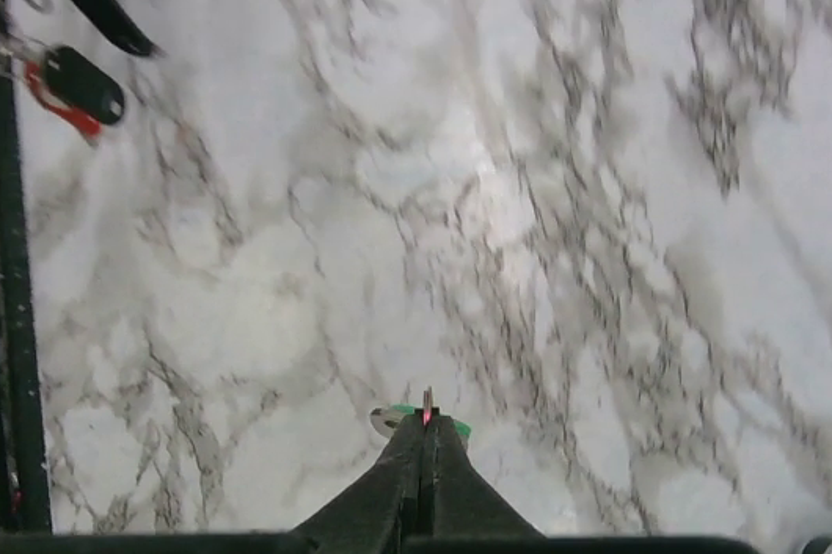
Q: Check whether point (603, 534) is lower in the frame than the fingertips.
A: Yes
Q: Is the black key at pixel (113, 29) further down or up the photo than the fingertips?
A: Up
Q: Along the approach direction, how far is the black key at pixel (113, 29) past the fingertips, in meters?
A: 0.274 meters
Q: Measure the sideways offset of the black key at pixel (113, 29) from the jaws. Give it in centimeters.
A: Left: 18.1 centimeters
